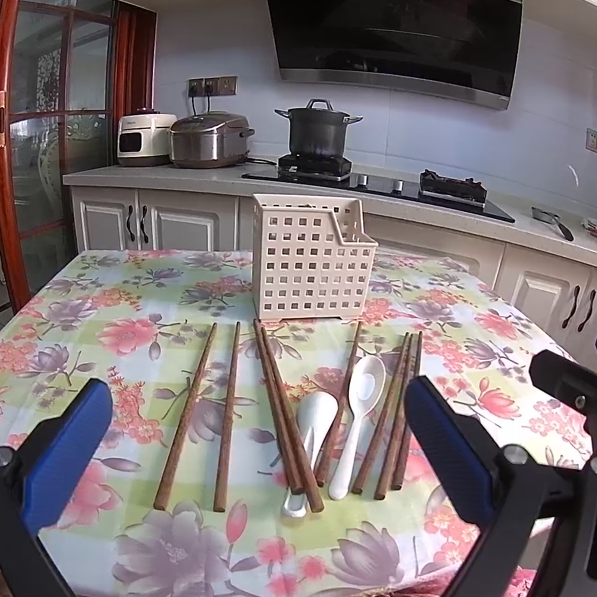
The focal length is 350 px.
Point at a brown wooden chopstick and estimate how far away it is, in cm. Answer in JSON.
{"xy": [166, 483], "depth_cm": 22.2}
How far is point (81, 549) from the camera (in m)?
0.162
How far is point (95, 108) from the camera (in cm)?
147.8
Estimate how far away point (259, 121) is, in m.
1.455
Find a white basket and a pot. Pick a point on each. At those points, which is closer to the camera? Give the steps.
White basket: at (312, 248), depth: about 41.7 cm
Pot: at (315, 131), depth: about 103.8 cm
Comparison: 41.7 < 103.8
Closer: white basket
